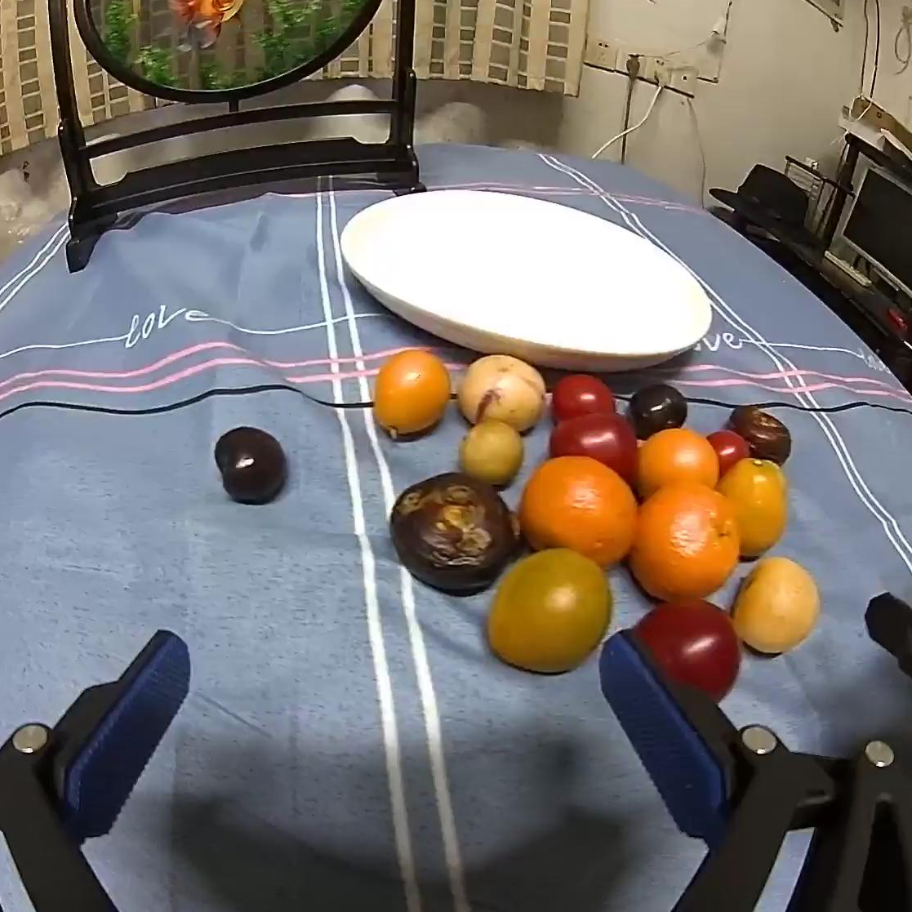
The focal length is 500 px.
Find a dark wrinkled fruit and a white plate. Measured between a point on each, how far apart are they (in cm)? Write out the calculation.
Dark wrinkled fruit: pixel (454, 529), depth ~ 17.1 cm
White plate: pixel (544, 282), depth ~ 32.7 cm
Offset in the image plane ~ 18.5 cm
Depth offset = 32.7 - 17.1 = 15.6 cm
Straight-line distance = sqrt(offset in the image plane**2 + depth offset**2) = sqrt(18.5**2 + 15.6**2) = 24.2 cm
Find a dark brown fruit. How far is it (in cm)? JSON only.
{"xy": [758, 426], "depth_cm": 21.5}
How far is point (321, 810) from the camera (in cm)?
12.5
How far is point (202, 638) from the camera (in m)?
0.161
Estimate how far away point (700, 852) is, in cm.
10.7
